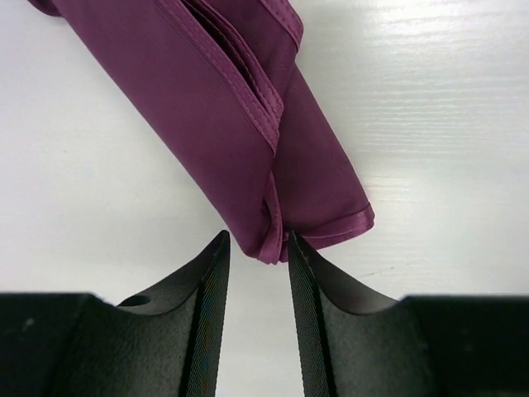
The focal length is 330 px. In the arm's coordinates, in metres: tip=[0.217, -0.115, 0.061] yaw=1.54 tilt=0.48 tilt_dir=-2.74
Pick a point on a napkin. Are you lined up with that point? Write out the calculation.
Napkin: at (231, 107)
Spot straight below the gripper: (277, 214)
Gap right in the picture: about -0.023 m
Gap up in the picture: about 0.054 m
Picture right, in the arm's axes = (cos(yaw), sin(yaw)) = (cos(1.54), sin(1.54)) = (0.031, 1.000)
Picture up, in the arm's axes = (-sin(yaw), cos(yaw)) = (-1.000, 0.031)
Move = gap right * picture right + gap up * picture up = -0.023 * (0.031, 1.000) + 0.054 * (-1.000, 0.031) = (-0.055, -0.021) m
New position = tip + move = (0.217, -0.115) + (-0.055, -0.021) = (0.162, -0.136) m
Distance to move = sqrt((-0.055)^2 + (-0.021)^2) = 0.059 m
Lined up (within 0.02 m)? 0.059 >= 0.02, so no
